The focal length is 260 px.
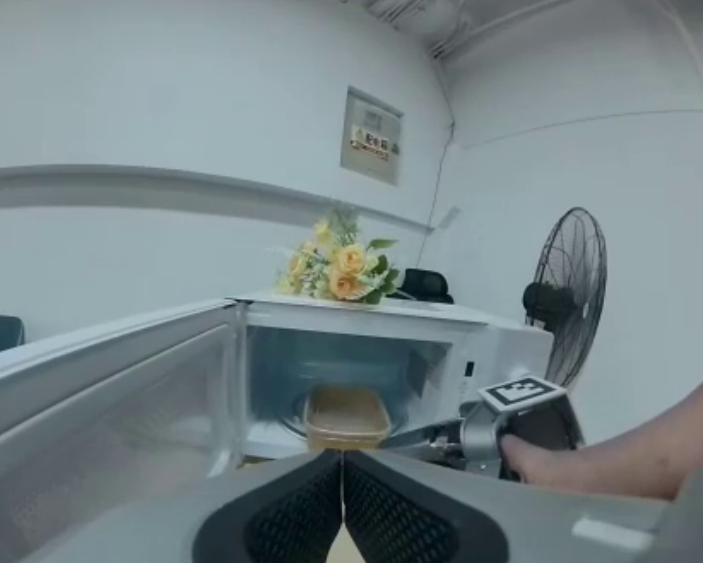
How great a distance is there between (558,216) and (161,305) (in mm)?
2202

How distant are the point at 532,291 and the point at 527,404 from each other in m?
1.137

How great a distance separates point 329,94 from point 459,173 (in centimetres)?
107.1

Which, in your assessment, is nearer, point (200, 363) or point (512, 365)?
point (200, 363)

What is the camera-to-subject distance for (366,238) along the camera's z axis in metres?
1.662

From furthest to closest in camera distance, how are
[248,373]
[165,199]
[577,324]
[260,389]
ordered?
1. [165,199]
2. [577,324]
3. [260,389]
4. [248,373]

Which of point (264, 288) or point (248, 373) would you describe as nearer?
point (248, 373)

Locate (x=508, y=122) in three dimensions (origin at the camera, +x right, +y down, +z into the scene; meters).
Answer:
(1.065, -1.127, 1.545)

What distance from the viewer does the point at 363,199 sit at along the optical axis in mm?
1568

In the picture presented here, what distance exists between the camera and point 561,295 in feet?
3.082

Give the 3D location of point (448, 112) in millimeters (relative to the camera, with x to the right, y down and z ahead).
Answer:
(789, -1409, 1937)

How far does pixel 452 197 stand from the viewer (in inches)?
73.68

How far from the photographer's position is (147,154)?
94.5 centimetres

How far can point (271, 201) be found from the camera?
4.549 ft

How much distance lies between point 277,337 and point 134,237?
1.039 m

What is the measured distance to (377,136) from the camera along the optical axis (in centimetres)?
160.2

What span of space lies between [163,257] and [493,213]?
6.442 ft

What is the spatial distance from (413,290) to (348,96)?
4.231ft

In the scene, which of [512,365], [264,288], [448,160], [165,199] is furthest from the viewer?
[448,160]

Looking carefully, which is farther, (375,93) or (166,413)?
(375,93)

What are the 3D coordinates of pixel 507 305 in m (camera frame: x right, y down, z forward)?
(0.992, 0.126, 1.516)

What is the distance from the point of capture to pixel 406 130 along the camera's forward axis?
171.7cm

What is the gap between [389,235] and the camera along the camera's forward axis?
1.744 meters
